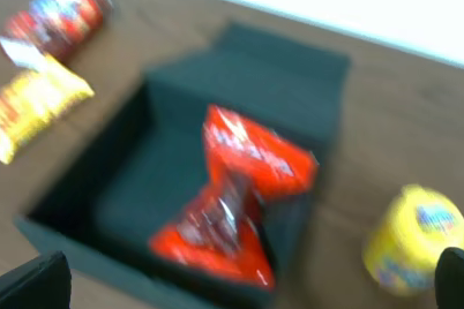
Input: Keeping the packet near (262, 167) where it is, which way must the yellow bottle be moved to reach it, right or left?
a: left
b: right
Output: a: left
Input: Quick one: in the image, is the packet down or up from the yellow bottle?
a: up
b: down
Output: a: up
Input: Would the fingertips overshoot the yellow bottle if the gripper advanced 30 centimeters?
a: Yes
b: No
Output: a: Yes
